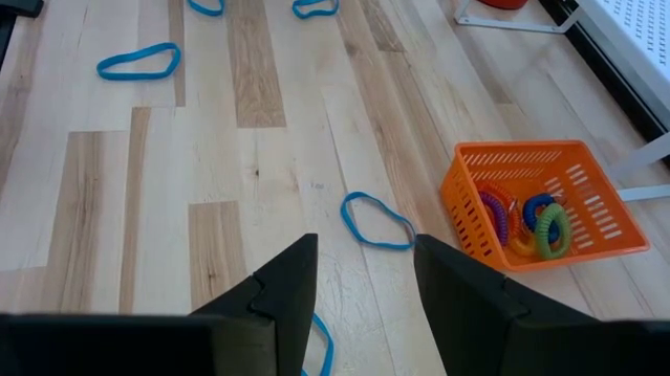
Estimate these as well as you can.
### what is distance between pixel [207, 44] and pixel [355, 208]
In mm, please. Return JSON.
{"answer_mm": 234}

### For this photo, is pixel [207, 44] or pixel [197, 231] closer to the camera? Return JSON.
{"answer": "pixel [197, 231]"}

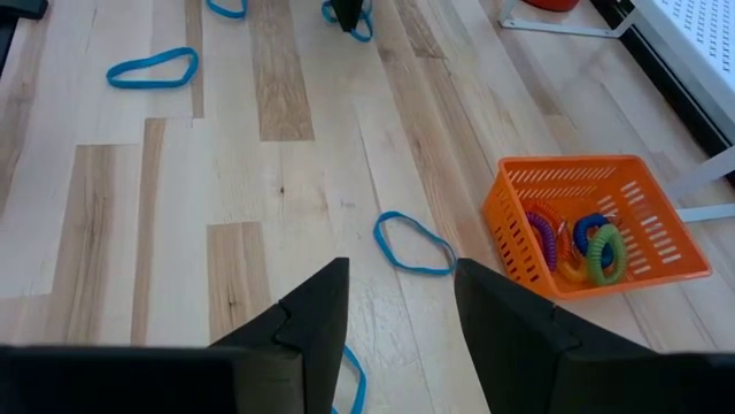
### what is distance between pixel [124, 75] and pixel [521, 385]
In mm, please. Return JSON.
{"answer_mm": 367}

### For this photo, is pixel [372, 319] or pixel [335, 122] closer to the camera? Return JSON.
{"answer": "pixel [372, 319]"}

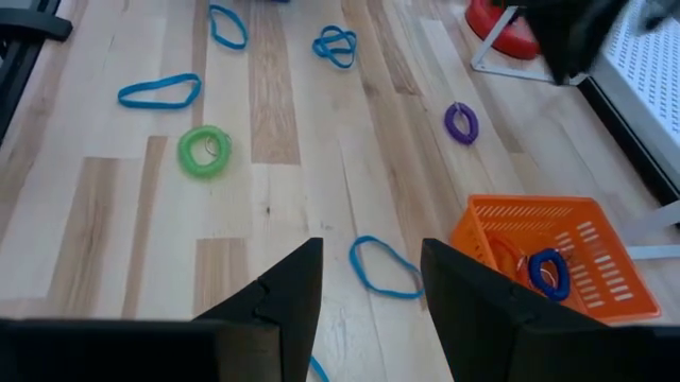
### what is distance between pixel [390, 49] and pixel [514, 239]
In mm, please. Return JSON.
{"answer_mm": 297}

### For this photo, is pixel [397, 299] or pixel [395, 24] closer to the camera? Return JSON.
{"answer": "pixel [397, 299]"}

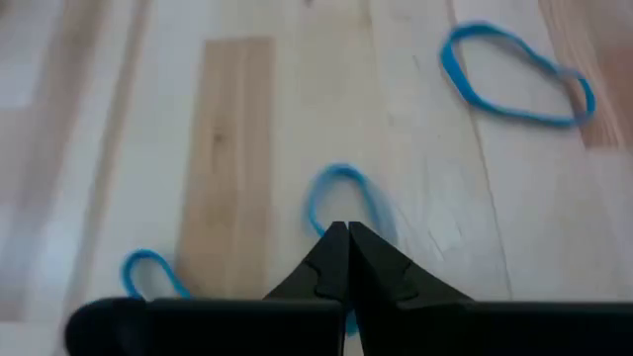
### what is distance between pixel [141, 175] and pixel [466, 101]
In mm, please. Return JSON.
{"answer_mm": 154}

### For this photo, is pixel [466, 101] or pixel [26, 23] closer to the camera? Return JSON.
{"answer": "pixel [466, 101]"}

